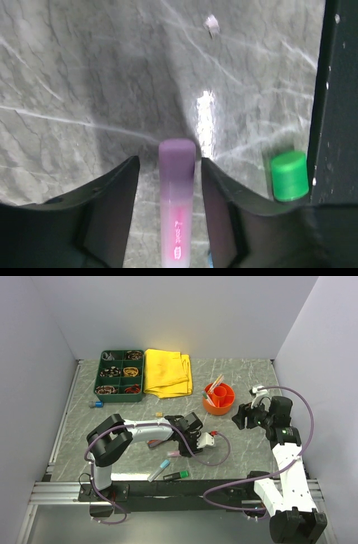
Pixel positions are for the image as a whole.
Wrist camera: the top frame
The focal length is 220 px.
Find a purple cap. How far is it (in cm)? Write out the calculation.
Position in the image: (177, 169)
Opposite edges: (177, 138), (177, 201)
Span in the image = 201 - 138 = 63 px
Real span ≈ 4.2 cm
Distance from the camera = focal length × real span / span in the image = 220 × 4.2 / 63 = 14.7 cm
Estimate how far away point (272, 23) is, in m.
0.135
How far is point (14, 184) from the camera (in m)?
0.147
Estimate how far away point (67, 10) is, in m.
0.118
